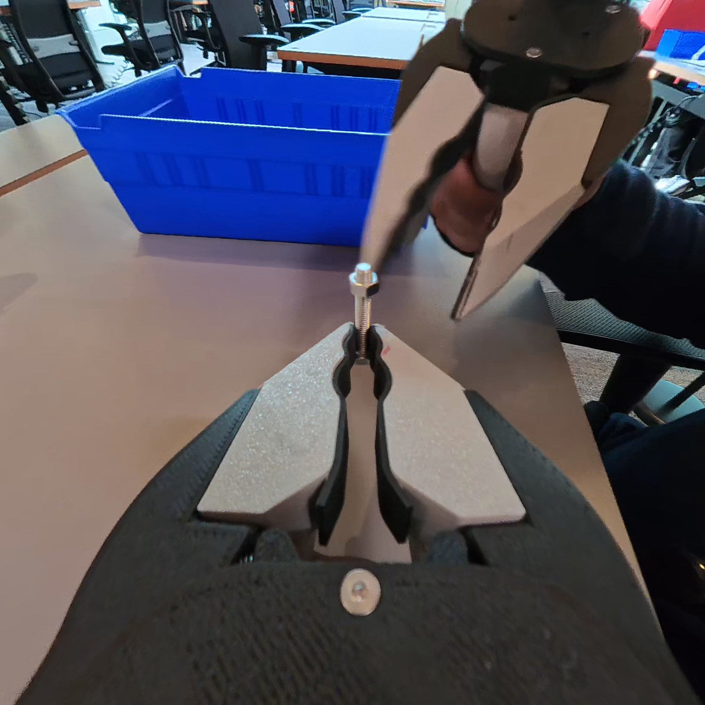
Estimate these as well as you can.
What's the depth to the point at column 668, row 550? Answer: Depth: 20.4 centimeters.
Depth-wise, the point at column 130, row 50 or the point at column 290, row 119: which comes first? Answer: It's the point at column 290, row 119.
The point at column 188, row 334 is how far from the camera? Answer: Approximately 25.2 centimeters.
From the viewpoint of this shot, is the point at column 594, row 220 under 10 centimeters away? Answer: nope
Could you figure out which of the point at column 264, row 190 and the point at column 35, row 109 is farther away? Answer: I think the point at column 35, row 109.
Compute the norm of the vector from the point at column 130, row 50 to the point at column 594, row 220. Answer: Best guess: 397.6 centimeters.
